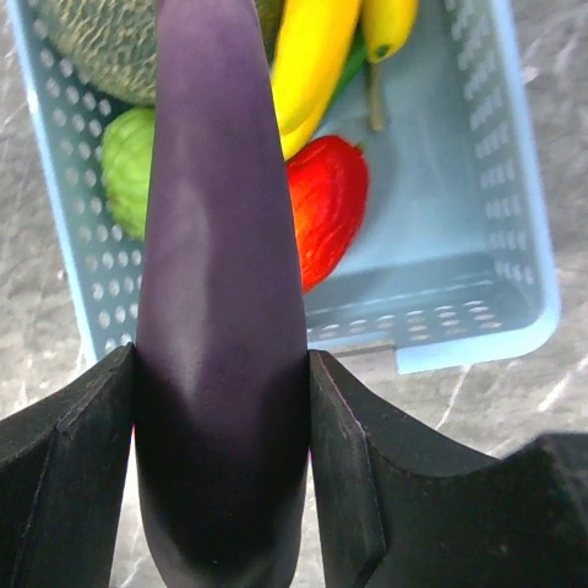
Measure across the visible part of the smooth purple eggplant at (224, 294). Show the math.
Actual size ≈ 4.0 cm
Opposite edges: (141, 294), (300, 294)
Size in pixels = 300 − 141 = 159 px
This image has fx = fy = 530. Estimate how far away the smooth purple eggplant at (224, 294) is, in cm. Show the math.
Distance = focal length × actual size / size in pixels = 530 × 4.0 / 159 = 13.3 cm
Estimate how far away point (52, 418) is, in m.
0.09
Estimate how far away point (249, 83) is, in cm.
13.5
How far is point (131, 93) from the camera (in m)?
0.25
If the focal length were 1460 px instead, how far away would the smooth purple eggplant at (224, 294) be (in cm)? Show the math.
Distance = focal length × actual size / size in pixels = 1460 × 4.0 / 159 = 36.7 cm
